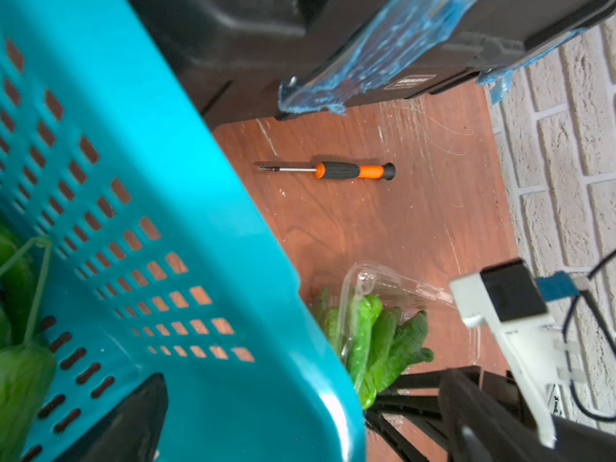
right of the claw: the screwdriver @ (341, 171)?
yep
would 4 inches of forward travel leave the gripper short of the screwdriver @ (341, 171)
yep
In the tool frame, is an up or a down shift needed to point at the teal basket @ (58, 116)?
up
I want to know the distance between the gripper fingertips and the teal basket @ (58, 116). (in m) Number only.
0.098
